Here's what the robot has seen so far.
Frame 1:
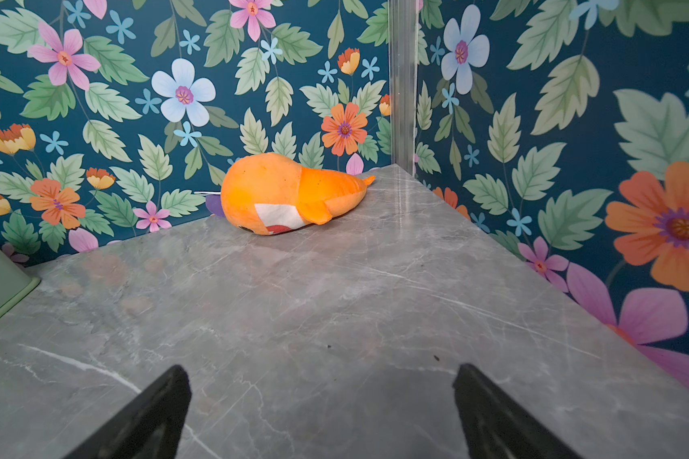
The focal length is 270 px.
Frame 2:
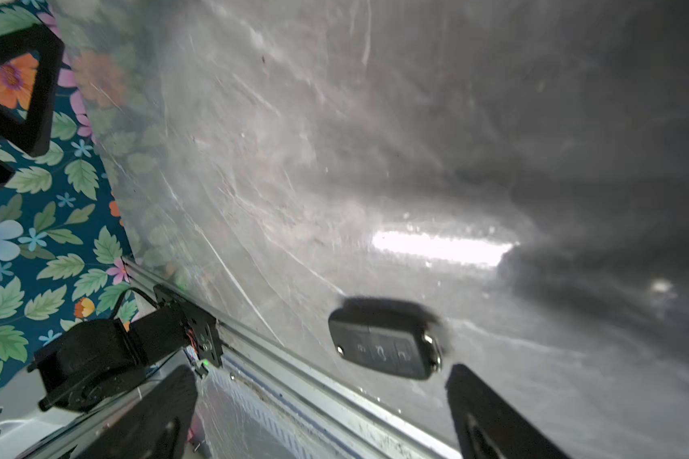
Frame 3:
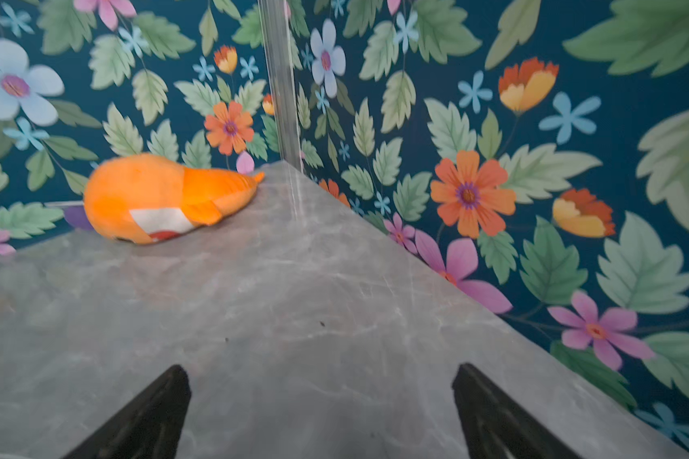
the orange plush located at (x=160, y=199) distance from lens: 30.7 centimeters
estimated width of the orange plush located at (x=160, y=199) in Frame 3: 9.0 centimeters
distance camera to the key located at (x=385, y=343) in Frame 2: 14.9 centimeters
